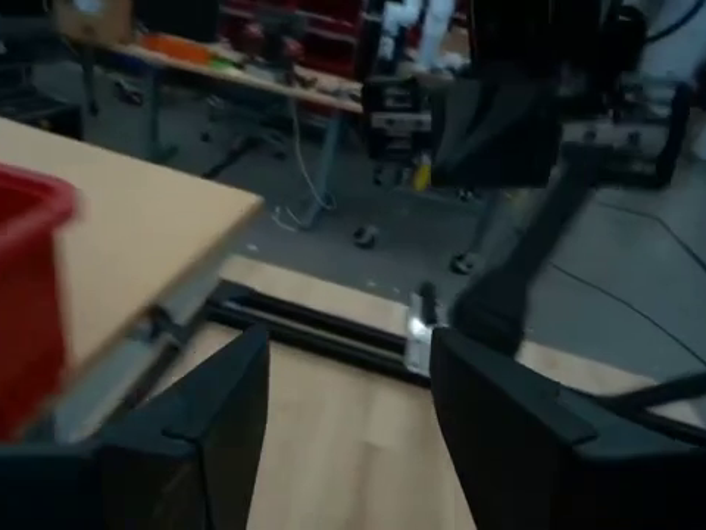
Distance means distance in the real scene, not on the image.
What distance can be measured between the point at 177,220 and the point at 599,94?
74.6 centimetres

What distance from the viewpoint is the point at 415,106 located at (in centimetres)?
32.3

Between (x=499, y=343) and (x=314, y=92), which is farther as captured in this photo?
(x=314, y=92)

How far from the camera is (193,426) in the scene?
0.062 metres

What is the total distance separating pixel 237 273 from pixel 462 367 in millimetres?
743

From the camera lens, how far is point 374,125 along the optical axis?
33.4 cm

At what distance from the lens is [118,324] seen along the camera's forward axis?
575 millimetres

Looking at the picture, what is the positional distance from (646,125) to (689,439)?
58.9 centimetres

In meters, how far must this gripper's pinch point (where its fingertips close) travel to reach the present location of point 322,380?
0.541

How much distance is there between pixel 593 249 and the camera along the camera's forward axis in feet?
11.528

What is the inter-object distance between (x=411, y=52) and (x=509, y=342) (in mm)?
2746

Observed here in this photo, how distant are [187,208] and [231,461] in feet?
2.962

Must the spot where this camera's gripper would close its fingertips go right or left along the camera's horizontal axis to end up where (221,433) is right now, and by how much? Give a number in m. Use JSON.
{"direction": "left", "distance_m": 0.020}

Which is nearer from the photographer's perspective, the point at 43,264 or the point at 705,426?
the point at 43,264

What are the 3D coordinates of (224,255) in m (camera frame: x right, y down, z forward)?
(-0.232, -0.017, 0.839)

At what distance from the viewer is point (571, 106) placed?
0.270 meters

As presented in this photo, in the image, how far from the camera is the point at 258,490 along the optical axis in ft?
1.549

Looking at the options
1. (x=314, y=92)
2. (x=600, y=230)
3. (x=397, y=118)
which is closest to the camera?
(x=397, y=118)

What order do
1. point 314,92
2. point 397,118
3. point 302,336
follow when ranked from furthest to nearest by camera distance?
point 314,92
point 302,336
point 397,118

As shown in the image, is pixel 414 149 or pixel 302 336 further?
pixel 302 336

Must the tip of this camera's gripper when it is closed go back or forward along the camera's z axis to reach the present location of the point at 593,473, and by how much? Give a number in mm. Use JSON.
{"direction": "back", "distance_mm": 53}

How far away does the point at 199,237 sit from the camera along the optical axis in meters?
0.813

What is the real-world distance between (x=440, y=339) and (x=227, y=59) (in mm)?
3580

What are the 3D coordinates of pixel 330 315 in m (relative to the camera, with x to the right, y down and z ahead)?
(-0.037, 0.078, 0.732)

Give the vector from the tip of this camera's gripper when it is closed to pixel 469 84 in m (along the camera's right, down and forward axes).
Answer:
(0.067, -0.127, 0.180)

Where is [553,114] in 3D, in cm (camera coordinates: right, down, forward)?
(10.8, -8.2, 26.7)

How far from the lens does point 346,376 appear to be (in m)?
0.649
